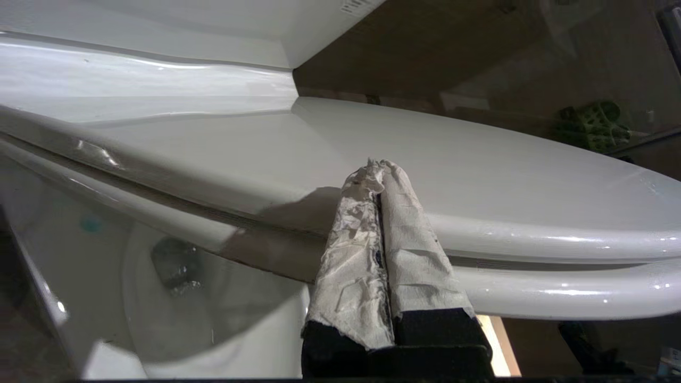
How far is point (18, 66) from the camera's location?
32.3 cm

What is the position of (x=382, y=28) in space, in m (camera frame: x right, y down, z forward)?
(0.105, -0.446, 0.956)

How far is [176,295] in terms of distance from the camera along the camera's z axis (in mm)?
549

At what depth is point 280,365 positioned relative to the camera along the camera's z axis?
1.807 feet

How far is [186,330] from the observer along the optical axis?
20.86 inches

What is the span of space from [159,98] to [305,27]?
0.679ft

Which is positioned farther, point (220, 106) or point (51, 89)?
point (220, 106)

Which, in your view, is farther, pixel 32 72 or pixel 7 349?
pixel 7 349

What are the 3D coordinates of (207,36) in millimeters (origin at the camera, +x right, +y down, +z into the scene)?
(-163, -185, 416)

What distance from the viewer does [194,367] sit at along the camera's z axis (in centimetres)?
48.9

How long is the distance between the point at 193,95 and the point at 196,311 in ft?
1.116

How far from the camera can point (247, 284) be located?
0.602 metres

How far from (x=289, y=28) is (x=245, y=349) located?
19.10 inches

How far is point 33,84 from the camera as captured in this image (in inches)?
12.96

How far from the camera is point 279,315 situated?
586mm

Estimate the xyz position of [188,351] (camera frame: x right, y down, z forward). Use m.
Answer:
(-0.232, 0.239, 0.513)

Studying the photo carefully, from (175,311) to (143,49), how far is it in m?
0.376

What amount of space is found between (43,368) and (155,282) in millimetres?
277

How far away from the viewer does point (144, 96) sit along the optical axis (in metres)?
0.399

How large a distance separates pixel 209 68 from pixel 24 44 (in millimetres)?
191
